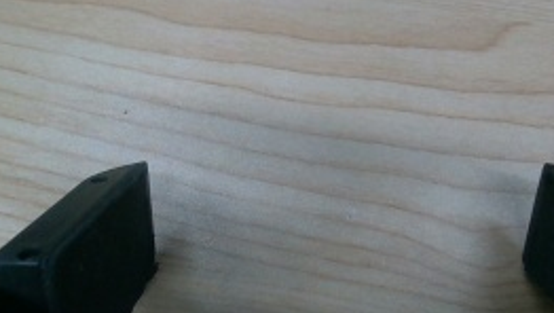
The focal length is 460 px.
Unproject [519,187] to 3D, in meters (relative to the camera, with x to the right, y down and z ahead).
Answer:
(0.057, 0.007, 0.106)

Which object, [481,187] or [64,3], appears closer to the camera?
[481,187]

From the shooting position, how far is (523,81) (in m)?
0.121

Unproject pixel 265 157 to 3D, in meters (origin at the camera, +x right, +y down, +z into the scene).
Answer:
(-0.003, 0.000, 0.113)

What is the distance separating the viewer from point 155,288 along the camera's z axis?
9.9 centimetres

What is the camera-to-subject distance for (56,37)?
135mm

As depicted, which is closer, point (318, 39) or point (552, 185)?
point (552, 185)

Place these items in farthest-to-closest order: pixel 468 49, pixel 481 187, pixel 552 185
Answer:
1. pixel 468 49
2. pixel 481 187
3. pixel 552 185

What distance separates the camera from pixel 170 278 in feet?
0.326

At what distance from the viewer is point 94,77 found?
0.128 metres

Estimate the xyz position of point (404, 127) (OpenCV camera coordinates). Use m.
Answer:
(0.032, -0.007, 0.115)

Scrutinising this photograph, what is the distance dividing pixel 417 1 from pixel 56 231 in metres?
0.117

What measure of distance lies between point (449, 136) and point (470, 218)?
2.2 centimetres

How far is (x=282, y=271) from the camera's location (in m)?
0.099

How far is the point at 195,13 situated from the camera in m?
0.138

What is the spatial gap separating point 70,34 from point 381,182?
9.8 centimetres

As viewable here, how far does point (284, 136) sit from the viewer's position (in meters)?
0.116

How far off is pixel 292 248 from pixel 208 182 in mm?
26

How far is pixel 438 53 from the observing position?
0.416 feet

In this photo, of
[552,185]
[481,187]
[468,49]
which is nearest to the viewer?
[552,185]

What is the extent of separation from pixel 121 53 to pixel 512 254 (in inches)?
4.44

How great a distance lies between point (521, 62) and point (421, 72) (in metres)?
0.028
